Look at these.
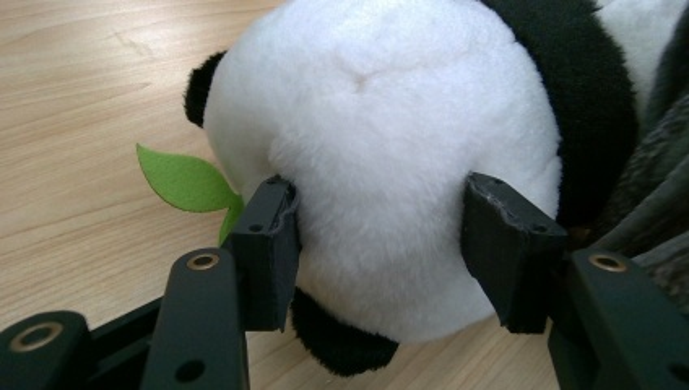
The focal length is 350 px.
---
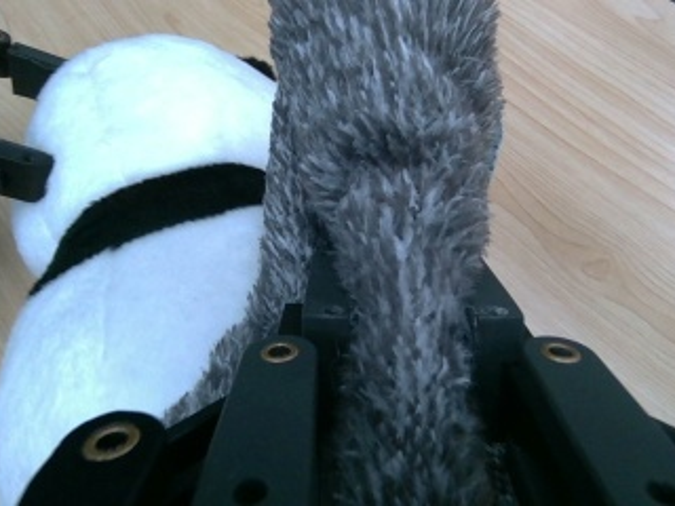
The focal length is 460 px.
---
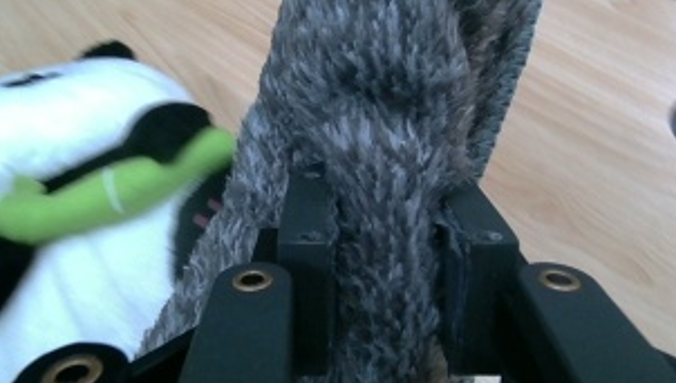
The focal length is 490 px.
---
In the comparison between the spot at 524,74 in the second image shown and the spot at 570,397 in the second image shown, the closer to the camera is the spot at 570,397 in the second image shown.
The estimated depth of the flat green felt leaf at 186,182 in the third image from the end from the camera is 18 cm.
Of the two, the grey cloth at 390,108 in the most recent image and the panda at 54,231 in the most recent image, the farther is the panda.
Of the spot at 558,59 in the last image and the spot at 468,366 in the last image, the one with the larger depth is the spot at 558,59 in the last image.
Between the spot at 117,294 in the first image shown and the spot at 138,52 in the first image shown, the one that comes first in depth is the spot at 117,294 in the first image shown.
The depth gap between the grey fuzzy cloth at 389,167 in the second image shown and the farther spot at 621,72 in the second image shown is 20 cm.
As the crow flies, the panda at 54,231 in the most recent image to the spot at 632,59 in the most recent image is 32 cm.
